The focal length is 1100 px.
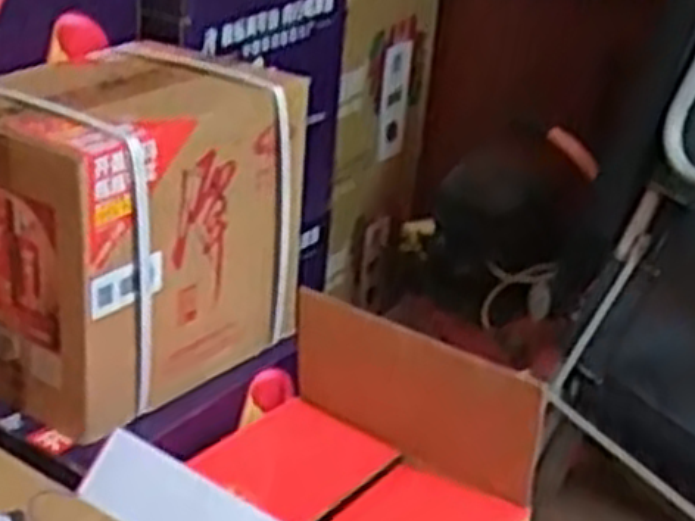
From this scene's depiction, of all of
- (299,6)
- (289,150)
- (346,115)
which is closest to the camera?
(289,150)

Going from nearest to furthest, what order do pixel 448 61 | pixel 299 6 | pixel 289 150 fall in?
pixel 289 150 < pixel 299 6 < pixel 448 61

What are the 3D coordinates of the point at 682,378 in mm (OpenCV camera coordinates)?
(337, 124, 1192)

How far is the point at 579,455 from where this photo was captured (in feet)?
4.55

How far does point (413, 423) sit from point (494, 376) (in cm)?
10.6

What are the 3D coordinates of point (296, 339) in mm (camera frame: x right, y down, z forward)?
(-55, 84, 1180)

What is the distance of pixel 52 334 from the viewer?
3.247 feet

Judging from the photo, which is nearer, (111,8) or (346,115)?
(111,8)

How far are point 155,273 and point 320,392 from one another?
0.25m

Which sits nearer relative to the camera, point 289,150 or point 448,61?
point 289,150

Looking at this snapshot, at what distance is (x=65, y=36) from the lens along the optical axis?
3.684 ft

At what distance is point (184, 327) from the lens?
1060 millimetres

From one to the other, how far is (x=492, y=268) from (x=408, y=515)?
600mm

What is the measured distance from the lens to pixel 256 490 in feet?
3.51

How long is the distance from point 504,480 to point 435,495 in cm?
6.7

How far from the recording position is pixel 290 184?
1.15 meters

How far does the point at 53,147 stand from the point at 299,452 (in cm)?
40.6

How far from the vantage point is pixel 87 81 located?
106.9 centimetres

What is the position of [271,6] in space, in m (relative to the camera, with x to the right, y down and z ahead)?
(-0.092, -0.297, 1.327)

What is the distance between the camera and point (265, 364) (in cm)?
116.6

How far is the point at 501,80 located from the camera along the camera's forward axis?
1768mm

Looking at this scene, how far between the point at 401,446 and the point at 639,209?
38.7 cm
